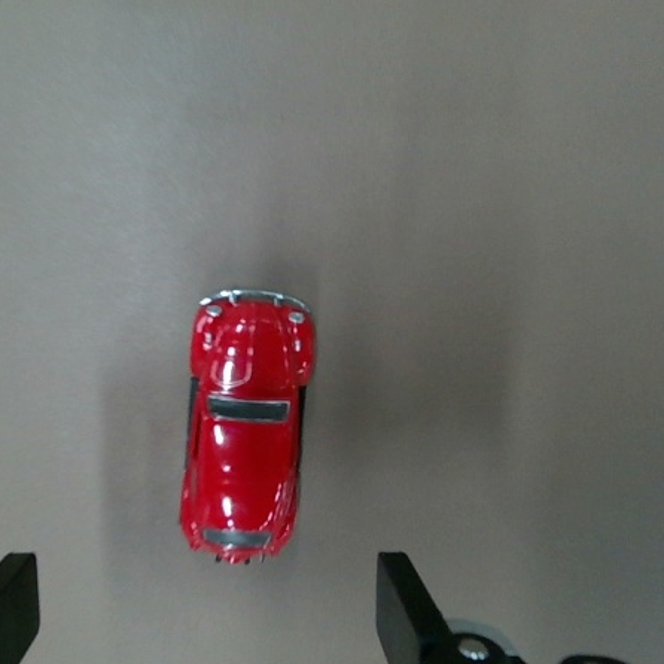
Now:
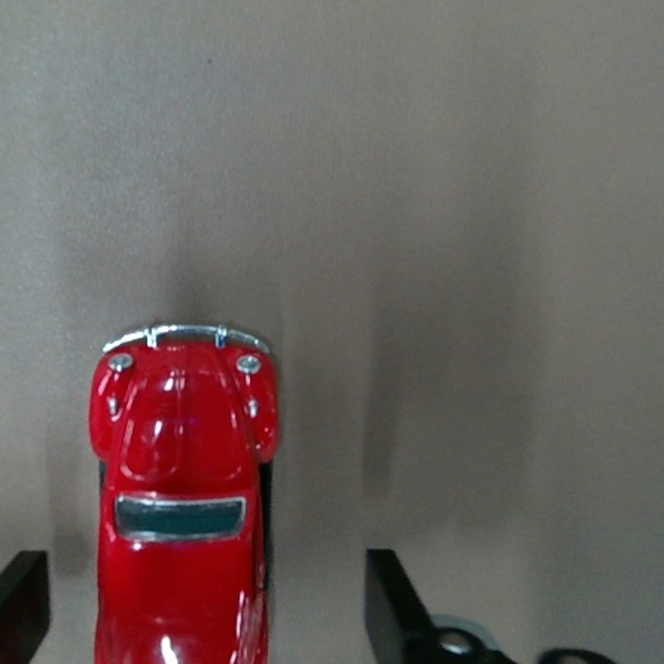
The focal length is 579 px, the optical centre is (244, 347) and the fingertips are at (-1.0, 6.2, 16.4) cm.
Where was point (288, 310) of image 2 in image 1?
[325, 284]
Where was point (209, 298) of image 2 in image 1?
[271, 272]
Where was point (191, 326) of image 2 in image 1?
[259, 291]
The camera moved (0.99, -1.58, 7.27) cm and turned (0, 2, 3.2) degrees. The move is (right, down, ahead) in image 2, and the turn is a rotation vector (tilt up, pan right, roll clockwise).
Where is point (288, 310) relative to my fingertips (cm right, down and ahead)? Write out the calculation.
Same point in image 1: (325, 284)
Lens distortion: small
Corrected for the turn = (325, 284) rotated by (0, -2, -3.2) degrees = (301, 280)
Disparity in y = 280 − 310 = -30 px
Pixels from centre = 280 − 347 = -67 px
Depth = (focal length × move down − pixels from centre × move ahead) / disparity = (579 × (-1.58) − (-67) × 7.27) / (-30) = (-914.82 − (-487.09)) / (-30) = -427.73 / (-30) = 14.3 cm
Right of the camera = (x − centre x) × depth / focal length = (288 − 244) × 14.3 / 579 = 1.1 cm
Down from the camera = (y − centre y) × depth / focal length = (310 − 347) × 14.3 / 579 = -0.9 cm
From the fingertips = (right, down, depth) − fingertips = (1.1, -0.9, 14.3) − (-1.0, 6.2, 16.4) = (2.1, -7.1, -2.1) cm
Would the fingertips close on that exact spot? no
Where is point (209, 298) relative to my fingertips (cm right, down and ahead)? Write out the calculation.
Same point in image 1: (271, 272)
Lens distortion: small
Corrected for the turn = (271, 272) rotated by (0, -2, -3.2) degrees = (247, 271)
Disparity in x = 247 − 209 = 38 px
Pixels from centre = 247 − 244 = 3 px
Depth = (focal length × move right − pixels from centre × move ahead) / disparity = (579 × 0.99 − 3 × 7.27) / 38 = (573.21 − 21.81) / 38 = 551.4 / 38 = 14.5 cm
Right of the camera = (x − centre x) × depth / focal length = (209 − 244) × 14.5 / 579 = -0.9 cm
Down from the camera = (y − centre y) × depth / focal length = (298 − 347) × 14.5 / 579 = -1.2 cm
From the fingertips = (right, down, depth) − fingertips = (-0.9, -1.2, 14.5) − (-1.0, 6.2, 16.4) = (0.1, -7.4, -1.9) cm
Would the fingertips close on that exact spot? no
